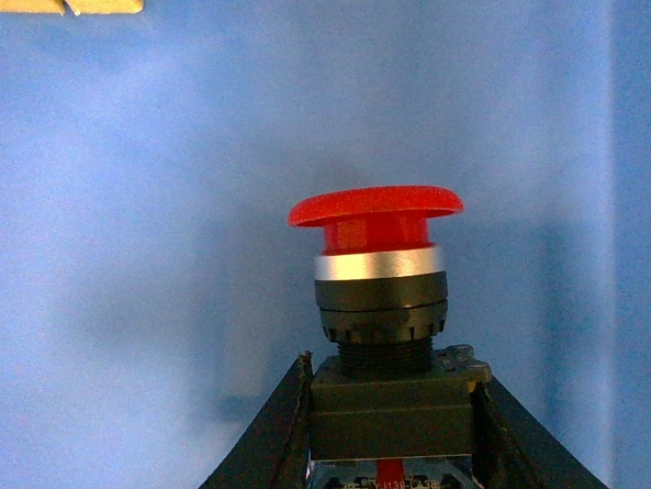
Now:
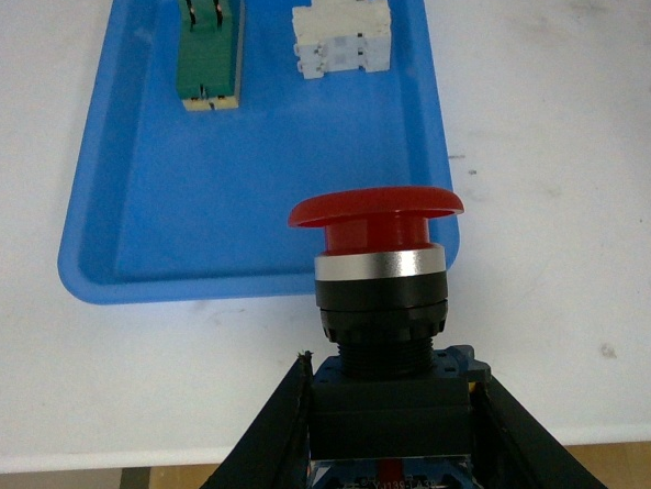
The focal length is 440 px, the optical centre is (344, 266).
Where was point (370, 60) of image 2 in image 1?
out of view
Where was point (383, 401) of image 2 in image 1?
moved
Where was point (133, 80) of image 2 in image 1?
out of view
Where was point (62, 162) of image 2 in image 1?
out of view
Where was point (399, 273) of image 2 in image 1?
moved
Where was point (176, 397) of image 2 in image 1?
out of view
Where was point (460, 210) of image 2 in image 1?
moved
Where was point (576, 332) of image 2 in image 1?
out of view
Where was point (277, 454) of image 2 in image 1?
on the gripper
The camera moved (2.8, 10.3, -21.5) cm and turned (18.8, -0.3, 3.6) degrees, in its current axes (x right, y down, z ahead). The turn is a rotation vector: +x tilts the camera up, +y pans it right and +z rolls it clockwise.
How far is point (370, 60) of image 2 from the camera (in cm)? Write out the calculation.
In image 1: out of view, so can't triangulate
Depth by eye ≈ 36.4 cm
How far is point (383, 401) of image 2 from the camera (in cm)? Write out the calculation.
In image 1: it moved, so can't triangulate
Depth by eye ≈ 8.4 cm
